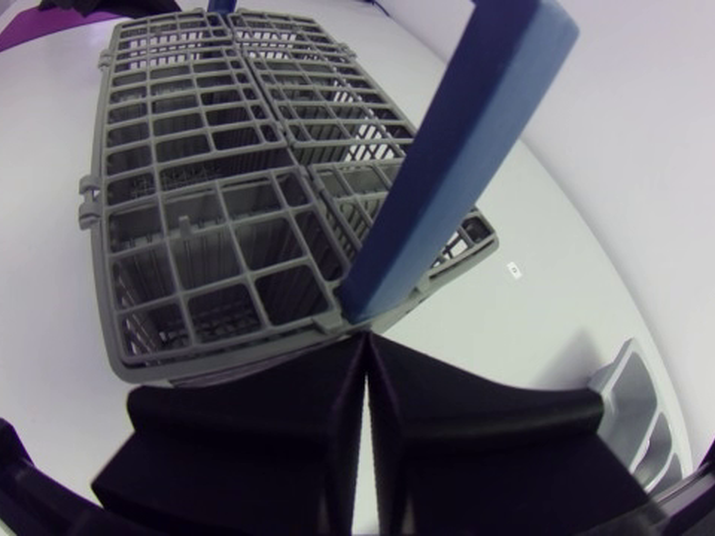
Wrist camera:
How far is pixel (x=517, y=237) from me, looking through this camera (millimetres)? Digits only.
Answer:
358
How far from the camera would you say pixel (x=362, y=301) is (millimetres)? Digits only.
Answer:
94
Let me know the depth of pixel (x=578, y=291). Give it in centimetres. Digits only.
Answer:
35.6
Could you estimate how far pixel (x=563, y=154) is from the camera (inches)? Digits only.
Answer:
18.6
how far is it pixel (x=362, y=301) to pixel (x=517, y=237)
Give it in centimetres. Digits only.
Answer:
32.3
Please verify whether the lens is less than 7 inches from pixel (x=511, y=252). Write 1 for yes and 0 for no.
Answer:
0
